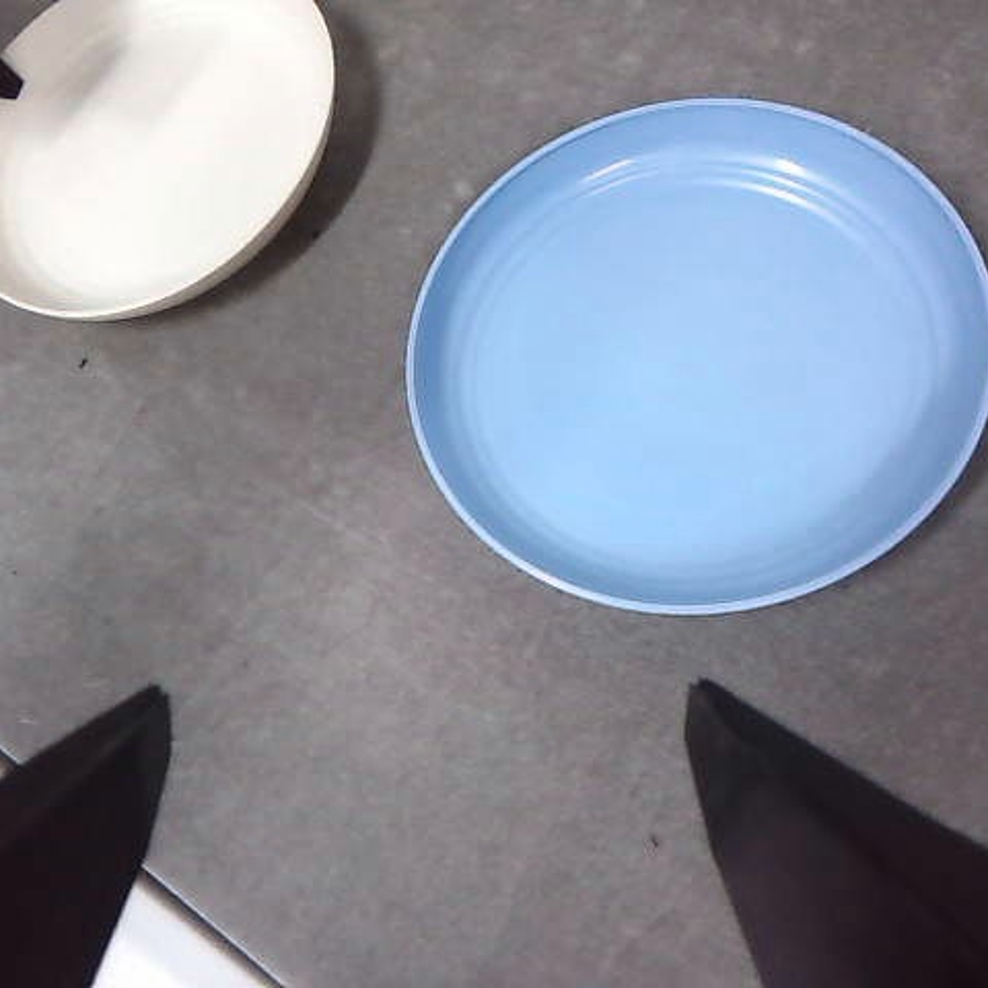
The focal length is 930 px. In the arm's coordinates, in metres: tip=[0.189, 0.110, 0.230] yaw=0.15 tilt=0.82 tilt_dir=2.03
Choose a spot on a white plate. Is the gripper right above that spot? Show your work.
White plate: at (147, 155)
Where the gripper would land: (616, 819)
Gap right in the image: about -0.198 m
Gap up in the image: about 0.299 m
Image right, in the arm's axes = (cos(yaw), sin(yaw)) = (cos(0.15), sin(0.15)) = (0.989, 0.149)
Image up, in the arm's axes = (-sin(yaw), cos(yaw)) = (-0.149, 0.989)
Move = gap right * image right + gap up * image up = -0.198 * (0.989, 0.149) + 0.299 * (-0.149, 0.989) = (-0.240, 0.266) m
New position = tip + move = (0.189, 0.110) + (-0.240, 0.266) = (-0.051, 0.376) m
Length of the move = sqrt((-0.240)^2 + 0.266^2) = 0.358 m
Lined up (within 0.02 m)? 0.358 >= 0.02, so no
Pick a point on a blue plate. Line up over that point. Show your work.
Blue plate: at (700, 350)
Where the gripper would land: (616, 819)
Gap right in the image: about 0.043 m
Gap up in the image: about 0.164 m
Image right, in the arm's axes = (cos(yaw), sin(yaw)) = (cos(0.15), sin(0.15)) = (0.989, 0.149)
Image up, in the arm's axes = (-sin(yaw), cos(yaw)) = (-0.149, 0.989)
Move = gap right * image right + gap up * image up = 0.043 * (0.989, 0.149) + 0.164 * (-0.149, 0.989) = (0.018, 0.169) m
New position = tip + move = (0.189, 0.110) + (0.018, 0.169) = (0.207, 0.279) m
Length of the move = sqrt(0.018^2 + 0.169^2) = 0.170 m
Lined up before moving (within 0.02 m)? 0.170 >= 0.02, so no
